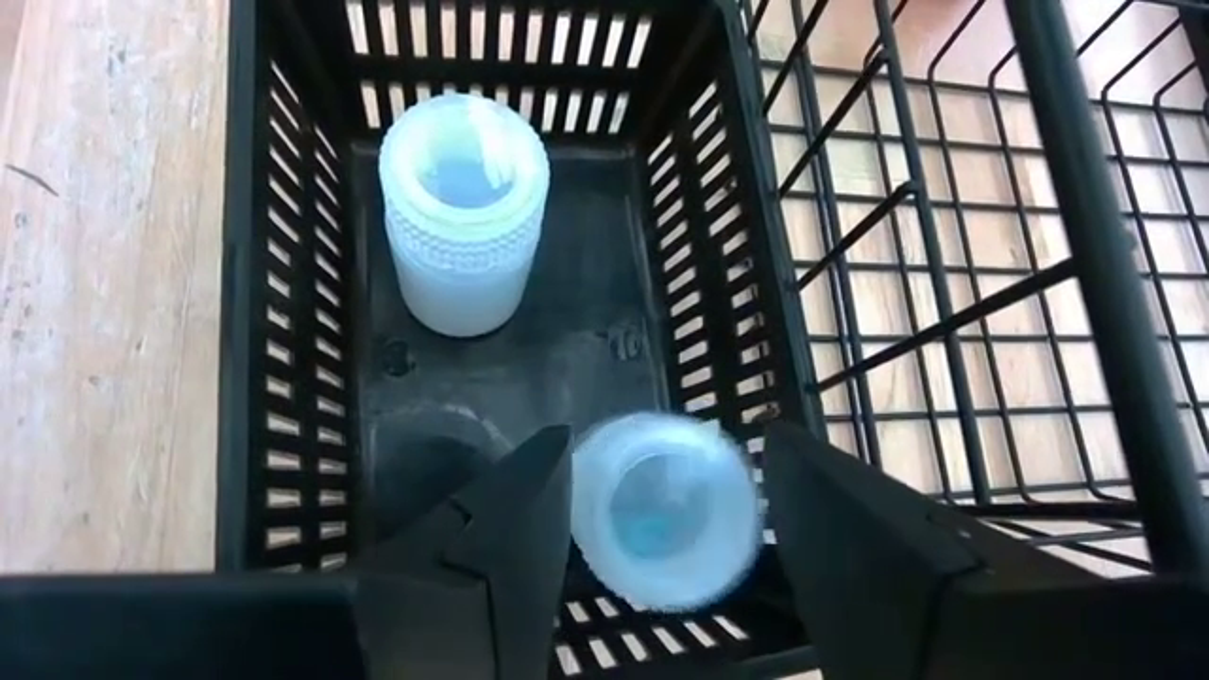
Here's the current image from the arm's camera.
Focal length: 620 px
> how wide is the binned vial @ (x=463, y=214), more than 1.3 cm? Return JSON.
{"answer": true}
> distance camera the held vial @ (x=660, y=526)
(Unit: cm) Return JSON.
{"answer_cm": 10.3}
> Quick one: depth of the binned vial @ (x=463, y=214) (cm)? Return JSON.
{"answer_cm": 11.5}
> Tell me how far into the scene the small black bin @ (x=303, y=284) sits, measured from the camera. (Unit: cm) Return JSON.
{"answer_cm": 13.3}
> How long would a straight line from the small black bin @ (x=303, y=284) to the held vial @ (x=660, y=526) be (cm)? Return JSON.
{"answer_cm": 9.1}
